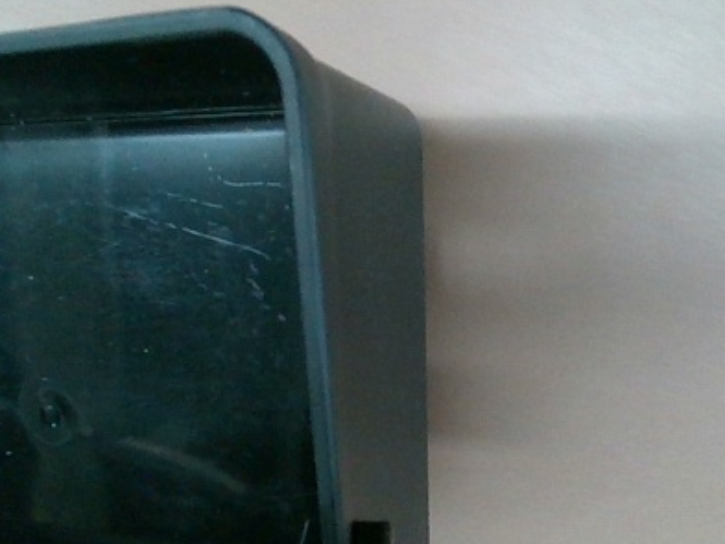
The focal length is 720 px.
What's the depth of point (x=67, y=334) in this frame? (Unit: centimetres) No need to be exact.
26

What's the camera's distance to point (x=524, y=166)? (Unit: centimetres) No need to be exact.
25

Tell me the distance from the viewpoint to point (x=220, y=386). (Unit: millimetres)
247

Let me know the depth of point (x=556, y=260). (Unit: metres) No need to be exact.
0.25

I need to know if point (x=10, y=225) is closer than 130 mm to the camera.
No

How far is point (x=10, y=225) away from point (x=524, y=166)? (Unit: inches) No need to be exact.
7

